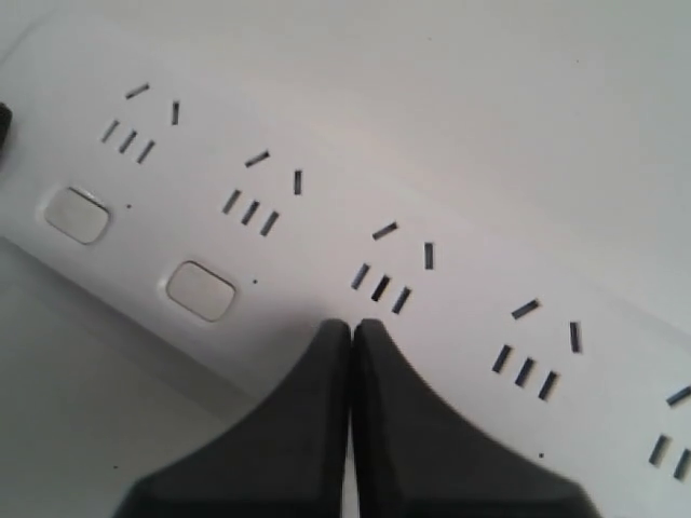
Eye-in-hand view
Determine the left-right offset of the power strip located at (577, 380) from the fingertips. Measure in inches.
Around 2.3in to the right.

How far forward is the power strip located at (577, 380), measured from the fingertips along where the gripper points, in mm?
Roughly 14mm.

